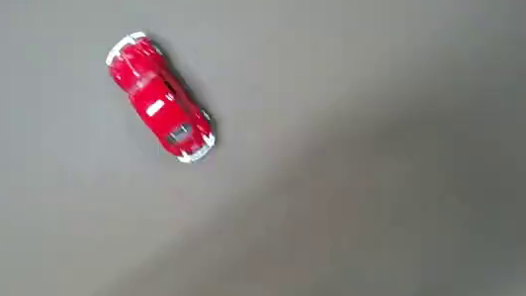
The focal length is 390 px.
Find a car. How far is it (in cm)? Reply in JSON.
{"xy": [159, 98], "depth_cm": 31.1}
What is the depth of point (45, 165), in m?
0.367
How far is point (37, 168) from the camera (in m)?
0.368
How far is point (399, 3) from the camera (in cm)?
30.6
